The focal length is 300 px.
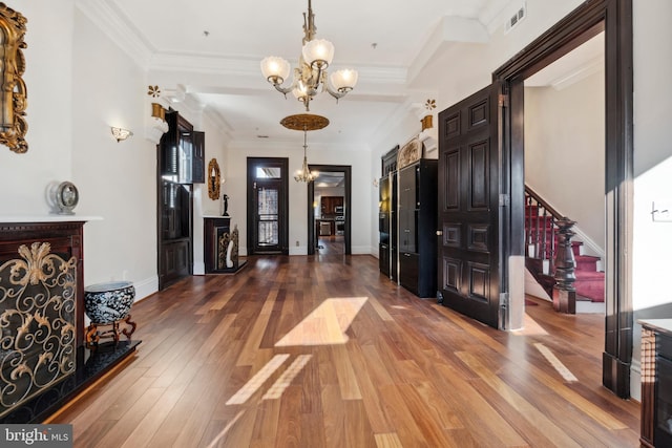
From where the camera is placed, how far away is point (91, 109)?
2.98m

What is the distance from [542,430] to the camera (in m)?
1.46

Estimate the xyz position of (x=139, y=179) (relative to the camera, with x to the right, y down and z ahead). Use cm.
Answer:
(-256, -57, 388)

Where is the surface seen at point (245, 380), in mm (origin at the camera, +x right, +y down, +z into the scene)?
(-585, 1007, 1923)

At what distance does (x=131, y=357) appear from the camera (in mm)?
2238

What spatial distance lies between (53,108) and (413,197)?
12.3 ft

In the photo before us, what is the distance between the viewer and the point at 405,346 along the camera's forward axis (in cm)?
244

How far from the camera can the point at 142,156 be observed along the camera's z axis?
398 cm

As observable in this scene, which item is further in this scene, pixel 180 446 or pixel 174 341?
pixel 174 341

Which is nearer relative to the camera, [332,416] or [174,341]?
[332,416]

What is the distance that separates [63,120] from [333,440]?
8.86 feet

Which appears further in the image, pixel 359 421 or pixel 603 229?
pixel 603 229

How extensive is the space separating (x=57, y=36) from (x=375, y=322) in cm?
342

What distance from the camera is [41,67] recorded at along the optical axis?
1961 millimetres

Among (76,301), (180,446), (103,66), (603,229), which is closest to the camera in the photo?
(180,446)

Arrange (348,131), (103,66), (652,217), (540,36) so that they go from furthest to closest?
(348,131) > (103,66) > (540,36) > (652,217)

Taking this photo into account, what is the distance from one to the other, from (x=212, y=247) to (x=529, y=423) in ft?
17.9

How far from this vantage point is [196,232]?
5.72 m

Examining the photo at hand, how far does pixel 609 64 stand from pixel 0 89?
11.7 feet

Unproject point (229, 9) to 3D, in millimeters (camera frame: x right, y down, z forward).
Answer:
(-1095, -2201, 3070)

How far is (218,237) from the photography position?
5.94 m

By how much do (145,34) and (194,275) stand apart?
3.85m

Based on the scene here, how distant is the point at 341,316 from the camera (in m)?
3.21
